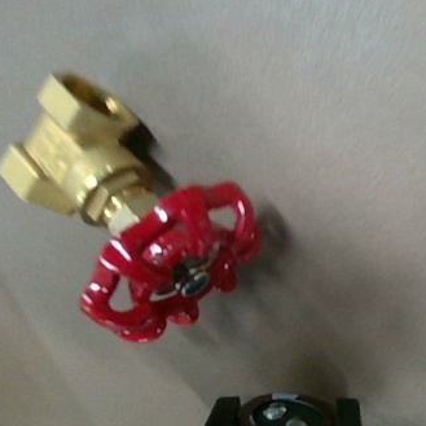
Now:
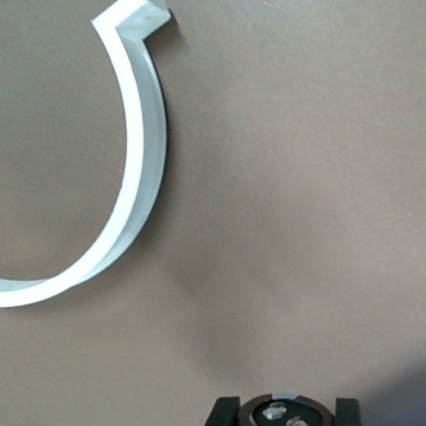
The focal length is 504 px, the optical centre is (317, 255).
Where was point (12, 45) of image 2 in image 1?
out of view
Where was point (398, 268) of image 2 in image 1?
out of view
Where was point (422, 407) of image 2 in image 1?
out of view
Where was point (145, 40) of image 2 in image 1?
out of view
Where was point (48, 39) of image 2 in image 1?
out of view
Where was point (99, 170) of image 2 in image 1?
out of view
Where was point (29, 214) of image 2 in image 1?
out of view
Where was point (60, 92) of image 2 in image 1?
out of view
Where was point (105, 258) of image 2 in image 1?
out of view
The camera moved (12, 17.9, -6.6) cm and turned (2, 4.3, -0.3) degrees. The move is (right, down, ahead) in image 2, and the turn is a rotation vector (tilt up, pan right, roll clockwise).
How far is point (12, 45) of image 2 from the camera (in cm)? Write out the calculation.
Match in image 1: out of view, so can't triangulate
Depth ≈ 23.4 cm
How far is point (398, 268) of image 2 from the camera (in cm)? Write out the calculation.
Match in image 1: out of view, so can't triangulate
Depth ≈ 23.5 cm
